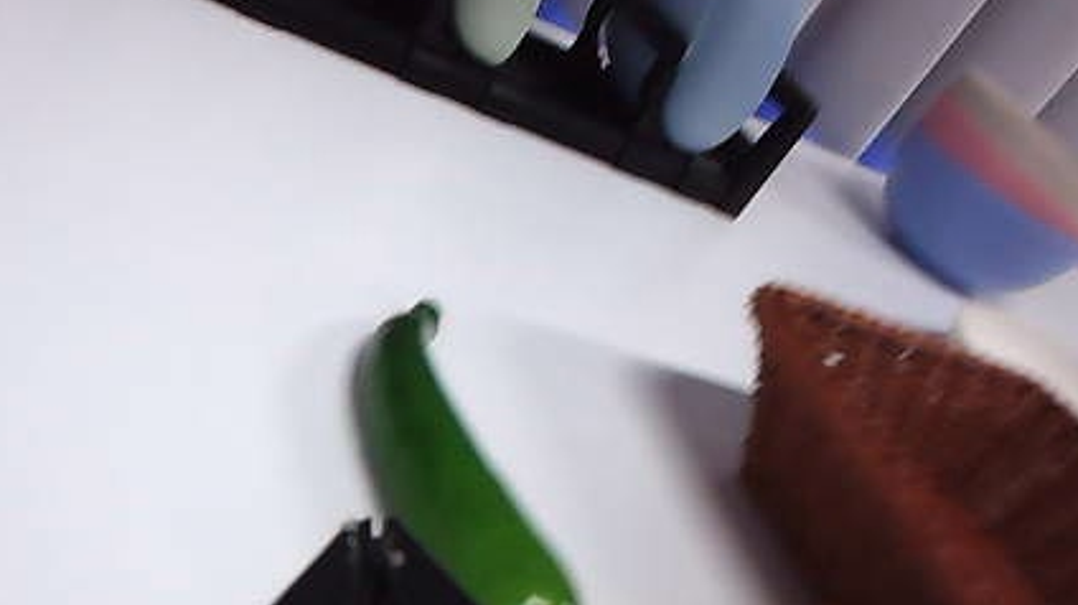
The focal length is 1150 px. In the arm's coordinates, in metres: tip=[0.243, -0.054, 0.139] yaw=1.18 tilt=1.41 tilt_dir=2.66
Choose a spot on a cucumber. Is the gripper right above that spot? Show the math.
Cucumber: pixel (461, 491)
Going straight down, the gripper lands: below the picture
Error right in the picture ≈ 0.068 m
Error up in the picture ≈ 0.135 m
Picture right, in the arm's axes = (cos(yaw), sin(yaw)) = (cos(1.18), sin(1.18)) = (0.381, 0.925)
Picture up, in the arm's axes = (-sin(yaw), cos(yaw)) = (-0.925, 0.381)
Move = error right × picture right + error up × picture up = 0.068 × (0.381, 0.925) + 0.135 × (-0.925, 0.381) = (-0.099, 0.114) m
Goal = tip + move = (0.243, -0.054) + (-0.099, 0.114) = (0.144, 0.060) m
Distance to move = √((-0.099)² + 0.114²) = 0.151 m
Lined up (within 0.02 m)? 0.151 ≥ 0.02, so no
